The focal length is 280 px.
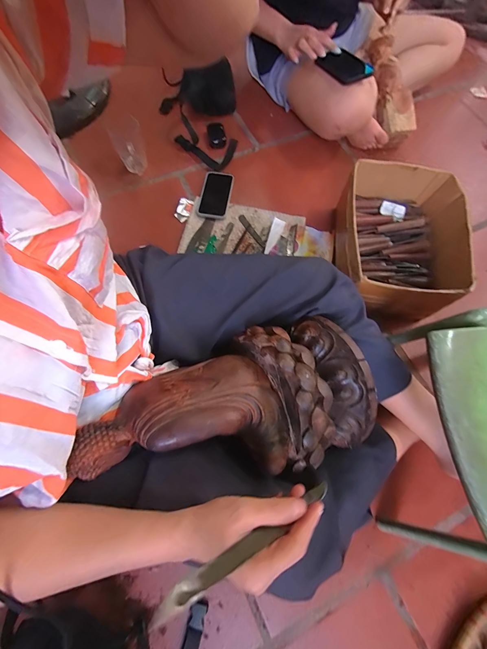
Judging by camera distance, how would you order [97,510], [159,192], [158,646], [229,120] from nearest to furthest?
[97,510]
[158,646]
[159,192]
[229,120]

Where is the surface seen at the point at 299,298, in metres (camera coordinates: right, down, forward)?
(0.084, -0.040, 0.422)

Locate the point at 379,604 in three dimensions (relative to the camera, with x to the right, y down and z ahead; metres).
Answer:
(0.229, 0.471, 0.470)

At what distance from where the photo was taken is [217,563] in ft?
0.74

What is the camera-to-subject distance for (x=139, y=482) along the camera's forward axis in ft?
1.12

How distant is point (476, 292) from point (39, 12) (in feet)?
3.09

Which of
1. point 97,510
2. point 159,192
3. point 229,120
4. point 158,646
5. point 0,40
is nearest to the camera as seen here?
point 0,40

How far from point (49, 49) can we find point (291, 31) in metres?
0.75

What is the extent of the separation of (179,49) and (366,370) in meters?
0.39

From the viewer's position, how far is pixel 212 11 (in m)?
0.19

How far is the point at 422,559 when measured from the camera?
1.663 feet

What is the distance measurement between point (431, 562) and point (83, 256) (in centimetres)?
73.1

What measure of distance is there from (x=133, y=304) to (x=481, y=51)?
5.157 ft

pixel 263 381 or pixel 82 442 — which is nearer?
pixel 82 442

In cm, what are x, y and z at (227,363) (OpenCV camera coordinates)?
(-2.3, 5.4, 39.1)

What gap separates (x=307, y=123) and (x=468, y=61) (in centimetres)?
86.2

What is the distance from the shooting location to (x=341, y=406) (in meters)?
0.39

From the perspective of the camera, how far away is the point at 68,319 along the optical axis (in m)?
0.23

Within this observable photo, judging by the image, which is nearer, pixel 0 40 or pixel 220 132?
pixel 0 40

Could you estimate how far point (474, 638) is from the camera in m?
0.45

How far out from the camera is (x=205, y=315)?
1.421ft

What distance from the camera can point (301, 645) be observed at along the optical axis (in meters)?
0.45

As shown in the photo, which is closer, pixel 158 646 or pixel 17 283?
pixel 17 283
